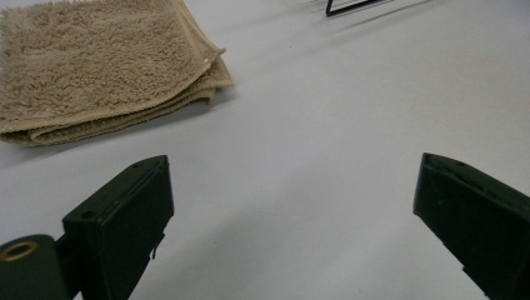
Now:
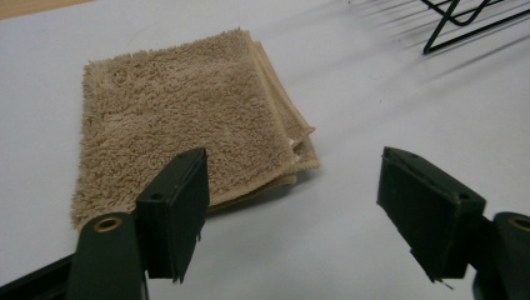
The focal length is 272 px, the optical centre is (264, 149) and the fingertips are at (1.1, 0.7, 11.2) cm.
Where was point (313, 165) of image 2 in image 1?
[228, 83]
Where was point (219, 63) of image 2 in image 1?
[143, 13]
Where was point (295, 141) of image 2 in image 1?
[209, 60]
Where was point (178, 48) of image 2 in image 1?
[102, 0]
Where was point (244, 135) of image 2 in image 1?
[166, 63]
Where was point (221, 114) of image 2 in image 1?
[145, 48]
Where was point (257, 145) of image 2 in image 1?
[177, 68]
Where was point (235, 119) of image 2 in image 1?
[157, 52]
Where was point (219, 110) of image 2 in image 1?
[142, 46]
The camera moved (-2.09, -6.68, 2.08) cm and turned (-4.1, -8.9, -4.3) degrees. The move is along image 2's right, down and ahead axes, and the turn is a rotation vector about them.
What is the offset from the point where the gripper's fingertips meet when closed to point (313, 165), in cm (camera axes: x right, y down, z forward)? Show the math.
In image 1: (228, 83)
Lens distortion: small
With the camera's turn undone = (228, 83) rotated by (4.1, 8.9, 4.3) degrees = (276, 62)
Shift in y = 62 - 165 = -103 px
Pixels from centre = 62 - 149 = -87 px
Depth = (focal length × move down - pixels from centre × move ahead) / shift = (272 × (-6.68) - (-87) × 2.08) / (-103) = (-1816.96 - (-180.96)) / (-103) = -1636 / (-103) = 15.9 cm
Right of the camera = (x - centre x) × depth / focal length = (313 - 264) × 15.9 / 272 = 2.9 cm
Down from the camera = (y - centre y) × depth / focal length = (165 - 149) × 15.9 / 272 = 0.9 cm
Offset = (right, down, depth) - fingertips = (2.9, 0.9, 15.9) - (1.1, 0.7, 11.2) = (1.8, 0.2, 4.7) cm
Between the fingers? no
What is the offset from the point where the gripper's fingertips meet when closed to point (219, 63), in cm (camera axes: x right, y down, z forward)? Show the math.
In image 1: (143, 13)
Lens distortion: small
With the camera's turn undone = (143, 13) rotated by (4.1, 8.9, 4.3) degrees = (198, -11)
Shift in y = -11 - 63 = -74 px
Pixels from centre = -11 - 149 = -160 px
Depth = (focal length × move down - pixels from centre × move ahead) / shift = (272 × (-6.68) - (-160) × 2.08) / (-74) = (-1816.96 - (-332.8)) / (-74) = -1484.16 / (-74) = 20.1 cm
Right of the camera = (x - centre x) × depth / focal length = (219 - 264) × 20.1 / 272 = -3.3 cm
Down from the camera = (y - centre y) × depth / focal length = (63 - 149) × 20.1 / 272 = -6.4 cm
Offset = (right, down, depth) - fingertips = (-3.3, -6.4, 20.1) - (1.1, 0.7, 11.2) = (-4.4, -7.1, 8.9) cm
Between the fingers? no
